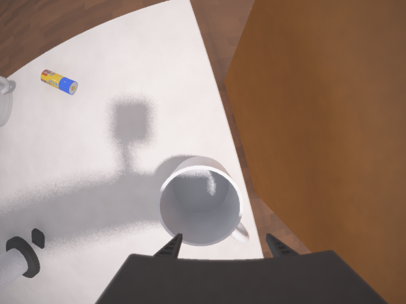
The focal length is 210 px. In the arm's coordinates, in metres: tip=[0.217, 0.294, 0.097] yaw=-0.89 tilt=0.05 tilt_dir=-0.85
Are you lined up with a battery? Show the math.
Battery: pixel (59, 81)
Where the gripper would land: (214, 192)
Error right in the image ≈ -0.232 m
Error up in the image ≈ 0.155 m
Image right, in the arm's axes = (cos(yaw), sin(yaw)) = (cos(-0.89), sin(-0.89)) = (0.629, -0.777)
Image up, in the arm's axes = (-sin(yaw), cos(yaw)) = (0.777, 0.629)
Move = error right × image right + error up × image up = -0.232 × (0.629, -0.777) + 0.155 × (0.777, 0.629) = (-0.025, 0.278) m
New position = tip + move = (0.217, 0.294) + (-0.025, 0.278) = (0.192, 0.572) m
Distance to move = √((-0.025)² + 0.278²) = 0.279 m
Lined up (within 0.02 m)? 0.279 ≥ 0.02, so no
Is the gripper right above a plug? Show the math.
Plug: pixel (38, 238)
Where the gripper would land: (214, 192)
Error right in the image ≈ -0.307 m
Error up in the image ≈ -0.105 m
Image right, in the arm's axes = (cos(yaw), sin(yaw)) = (cos(-0.89), sin(-0.89)) = (0.629, -0.777)
Image up, in the arm's axes = (-sin(yaw), cos(yaw)) = (0.777, 0.629)
Move = error right × image right + error up × image up = -0.307 × (0.629, -0.777) + (-0.105) × (0.777, 0.629) = (-0.275, 0.172) m
New position = tip + move = (0.217, 0.294) + (-0.275, 0.172) = (-0.058, 0.466) m
Distance to move = √((-0.275)² + 0.172²) = 0.324 m
Lined up (within 0.02 m)? 0.324 ≥ 0.02, so no
